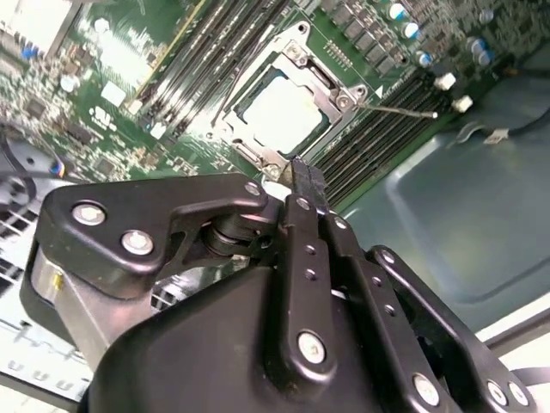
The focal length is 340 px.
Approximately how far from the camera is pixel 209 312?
6.8cm

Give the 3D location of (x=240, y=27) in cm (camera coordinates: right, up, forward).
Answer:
(-2.0, 10.9, 20.7)

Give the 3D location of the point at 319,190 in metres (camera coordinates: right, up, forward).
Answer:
(0.019, 0.006, 0.143)

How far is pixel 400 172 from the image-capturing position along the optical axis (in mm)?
256

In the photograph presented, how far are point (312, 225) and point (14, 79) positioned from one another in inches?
9.38

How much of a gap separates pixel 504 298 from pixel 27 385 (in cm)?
32.1

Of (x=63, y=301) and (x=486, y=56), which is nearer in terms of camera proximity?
(x=63, y=301)

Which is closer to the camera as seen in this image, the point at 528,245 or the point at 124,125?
the point at 528,245

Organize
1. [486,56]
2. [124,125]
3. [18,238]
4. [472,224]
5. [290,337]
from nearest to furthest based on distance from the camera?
[290,337] → [472,224] → [486,56] → [124,125] → [18,238]

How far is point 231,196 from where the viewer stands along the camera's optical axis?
0.103 meters

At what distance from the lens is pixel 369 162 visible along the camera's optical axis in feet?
0.836

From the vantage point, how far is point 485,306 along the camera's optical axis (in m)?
0.145

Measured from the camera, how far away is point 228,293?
0.075 m

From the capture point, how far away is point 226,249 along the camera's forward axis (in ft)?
0.355

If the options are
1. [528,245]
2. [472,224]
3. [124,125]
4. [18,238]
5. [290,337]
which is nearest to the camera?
[290,337]

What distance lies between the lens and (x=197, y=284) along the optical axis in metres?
0.344

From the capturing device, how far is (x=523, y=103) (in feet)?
0.651

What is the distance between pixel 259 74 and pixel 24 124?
0.173 metres

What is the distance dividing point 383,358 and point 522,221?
0.437ft

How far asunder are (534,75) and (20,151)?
360 mm

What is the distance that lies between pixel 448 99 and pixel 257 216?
0.581 ft

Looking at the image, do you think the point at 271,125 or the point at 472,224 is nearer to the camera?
the point at 472,224

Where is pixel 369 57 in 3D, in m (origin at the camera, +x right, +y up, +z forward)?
(0.060, 0.092, 0.212)
